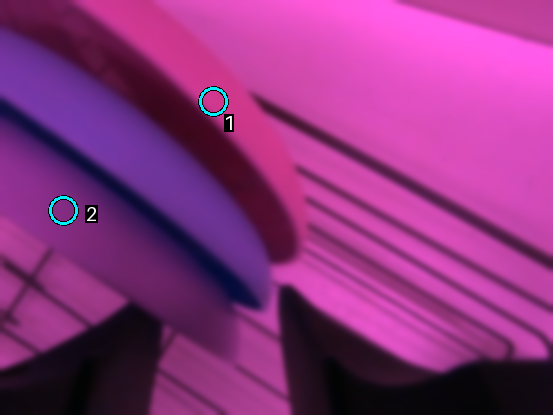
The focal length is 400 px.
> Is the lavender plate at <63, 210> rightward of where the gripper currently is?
no
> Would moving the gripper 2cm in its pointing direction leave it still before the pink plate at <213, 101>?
yes
